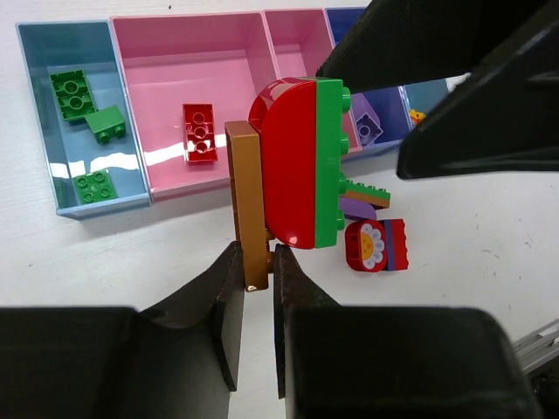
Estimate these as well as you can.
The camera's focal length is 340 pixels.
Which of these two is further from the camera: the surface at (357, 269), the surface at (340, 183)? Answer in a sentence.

The surface at (357, 269) is further.

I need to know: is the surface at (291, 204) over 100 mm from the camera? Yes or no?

Yes.

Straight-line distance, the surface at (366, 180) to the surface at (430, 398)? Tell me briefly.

About 447 mm apart.

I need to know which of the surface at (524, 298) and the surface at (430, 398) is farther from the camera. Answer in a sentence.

The surface at (524, 298) is more distant.

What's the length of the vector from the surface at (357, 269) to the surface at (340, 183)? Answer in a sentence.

They're about 315 mm apart.

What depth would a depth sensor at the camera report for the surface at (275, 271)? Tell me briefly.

Maybe 116 mm.

